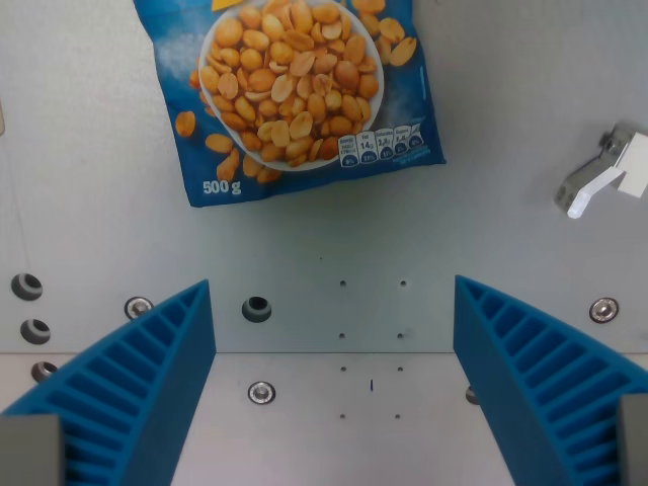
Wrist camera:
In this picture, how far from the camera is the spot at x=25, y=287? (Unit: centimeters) The camera is 36.6 cm from the spot at x=25, y=287.
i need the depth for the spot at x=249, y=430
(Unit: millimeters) It's 406 mm away.
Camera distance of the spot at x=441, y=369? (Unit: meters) Its depth is about 0.387 m.
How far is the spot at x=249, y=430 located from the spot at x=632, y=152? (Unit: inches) About 11.1 in.
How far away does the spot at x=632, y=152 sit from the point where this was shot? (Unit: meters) I'd say 0.316 m.
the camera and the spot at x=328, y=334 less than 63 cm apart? yes
